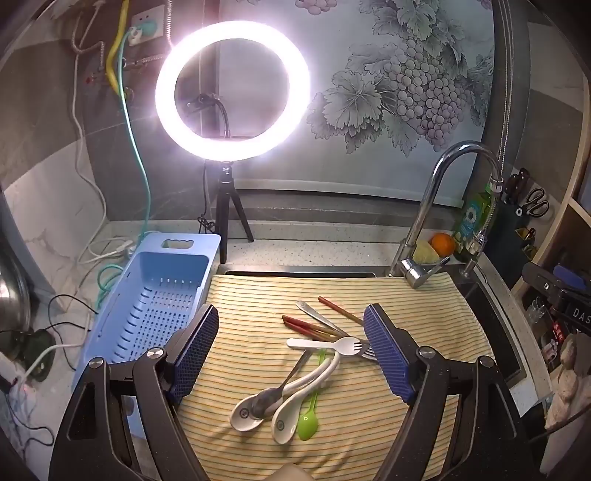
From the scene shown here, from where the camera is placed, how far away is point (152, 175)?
1.509 feet

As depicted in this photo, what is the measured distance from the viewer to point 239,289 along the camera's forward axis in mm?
400

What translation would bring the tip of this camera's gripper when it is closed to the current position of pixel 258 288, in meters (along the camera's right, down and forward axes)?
(-0.060, 0.042, 0.275)

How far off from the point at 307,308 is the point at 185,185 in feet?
1.279

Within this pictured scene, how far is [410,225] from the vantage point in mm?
578

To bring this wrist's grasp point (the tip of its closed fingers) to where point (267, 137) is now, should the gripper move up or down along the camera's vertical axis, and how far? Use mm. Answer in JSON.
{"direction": "up", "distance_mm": 224}

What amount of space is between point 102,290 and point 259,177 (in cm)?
47.2

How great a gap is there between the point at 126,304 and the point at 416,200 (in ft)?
2.573

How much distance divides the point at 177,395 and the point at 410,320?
0.399m

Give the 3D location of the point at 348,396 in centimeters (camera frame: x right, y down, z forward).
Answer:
(8.0, 20.9, 26.0)

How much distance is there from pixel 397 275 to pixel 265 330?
309mm

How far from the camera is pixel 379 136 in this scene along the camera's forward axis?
48.2cm

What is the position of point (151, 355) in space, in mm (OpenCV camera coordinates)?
(-54, 42, 69)

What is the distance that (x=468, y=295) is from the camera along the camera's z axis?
17.69 inches

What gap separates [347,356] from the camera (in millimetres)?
304

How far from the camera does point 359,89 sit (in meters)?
0.410

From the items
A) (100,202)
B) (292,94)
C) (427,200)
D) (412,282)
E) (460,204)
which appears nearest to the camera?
(292,94)

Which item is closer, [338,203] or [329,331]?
[329,331]

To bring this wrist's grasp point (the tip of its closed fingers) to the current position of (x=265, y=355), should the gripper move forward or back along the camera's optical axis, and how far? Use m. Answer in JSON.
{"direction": "forward", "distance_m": 0.177}

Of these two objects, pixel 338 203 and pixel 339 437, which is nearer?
pixel 339 437

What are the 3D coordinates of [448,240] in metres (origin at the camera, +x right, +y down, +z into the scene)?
(0.443, -0.014, 0.532)

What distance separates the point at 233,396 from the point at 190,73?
552 mm

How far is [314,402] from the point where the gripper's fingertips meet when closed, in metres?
0.215

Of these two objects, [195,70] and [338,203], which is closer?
[195,70]

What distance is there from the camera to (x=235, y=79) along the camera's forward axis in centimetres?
38.5

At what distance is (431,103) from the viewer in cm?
41.1

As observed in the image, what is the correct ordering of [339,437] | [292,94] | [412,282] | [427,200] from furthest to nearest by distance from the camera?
1. [412,282]
2. [427,200]
3. [292,94]
4. [339,437]
